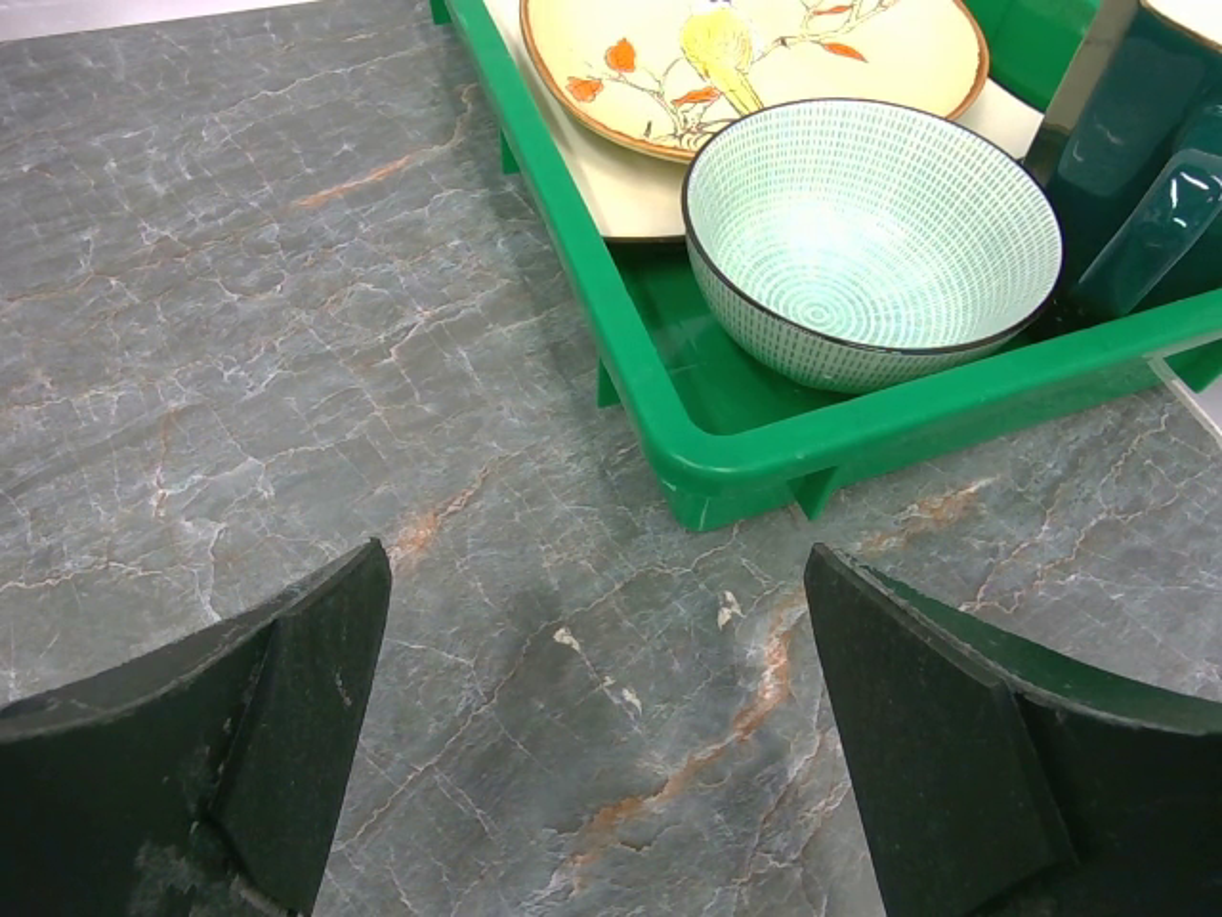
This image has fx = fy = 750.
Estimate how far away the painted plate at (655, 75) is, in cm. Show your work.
True span ≈ 17.8 cm
Edges: (545, 80), (984, 80)
Span in the image = 984 − 545 = 439 px
Depth = focal length × true span / span in the image = 750 × 17.8 / 439 = 30.4 cm
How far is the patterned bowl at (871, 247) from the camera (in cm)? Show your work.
True span ≈ 11.0 cm
Edges: (698, 286), (1035, 185)
Span in the image = √((1035 − 698)² + (286 − 185)²) = 352 px
Depth = focal length × true span / span in the image = 750 × 11.0 / 352 = 23.4 cm
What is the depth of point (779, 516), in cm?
23.5
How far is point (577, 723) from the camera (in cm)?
20.1
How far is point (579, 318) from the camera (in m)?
0.278
